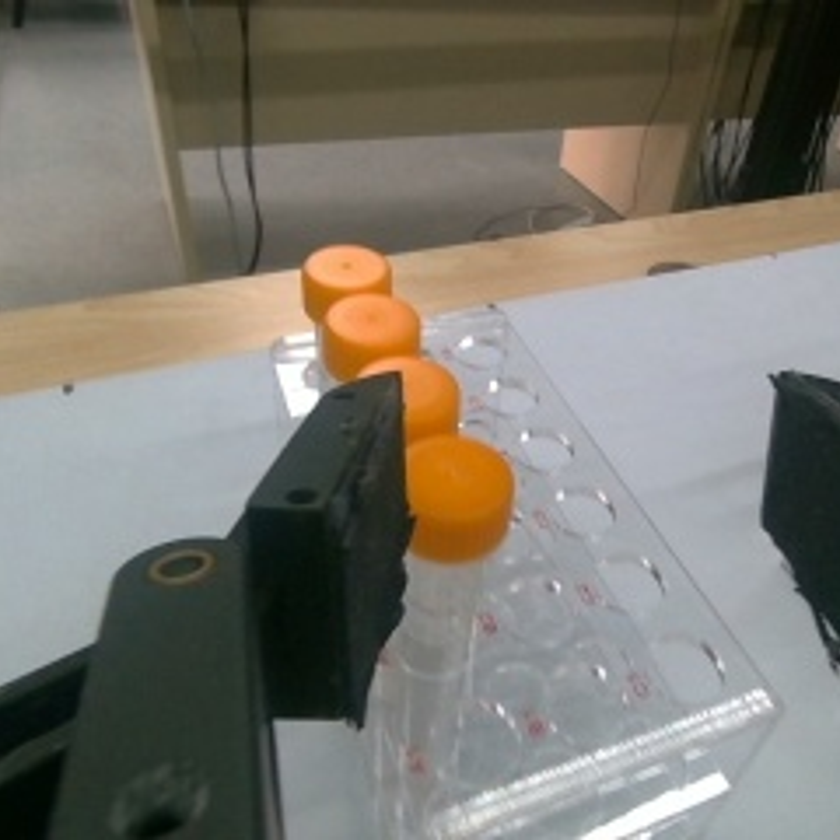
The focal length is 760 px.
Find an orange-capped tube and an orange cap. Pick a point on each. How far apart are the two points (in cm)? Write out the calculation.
Orange-capped tube: at (372, 323), depth ≈ 16.1 cm
Orange cap: at (463, 481), depth ≈ 12.5 cm
Offset in the image plane ≈ 3.7 cm
Depth offset = 16.1 − 12.5 = 3.6 cm
Distance = √(offset in the image plane² + depth offset²) = √(3.7² + 3.6²) = 5.2 cm
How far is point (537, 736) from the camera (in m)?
0.15
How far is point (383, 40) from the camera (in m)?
1.38
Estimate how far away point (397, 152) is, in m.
2.31
